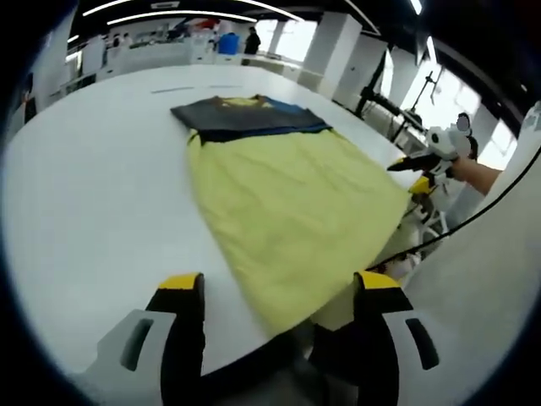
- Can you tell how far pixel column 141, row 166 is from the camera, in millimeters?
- It's roughly 179 millimeters from the lens.
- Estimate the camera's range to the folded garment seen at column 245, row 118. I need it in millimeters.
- I'd say 315 millimeters.
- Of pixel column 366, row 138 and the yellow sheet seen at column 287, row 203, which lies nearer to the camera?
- The yellow sheet seen at column 287, row 203 is in front.
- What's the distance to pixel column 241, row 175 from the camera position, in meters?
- Approximately 0.207 meters.
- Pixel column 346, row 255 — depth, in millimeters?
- 172 millimeters or so.
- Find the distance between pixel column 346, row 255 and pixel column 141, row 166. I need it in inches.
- I'd say 10.4 inches.
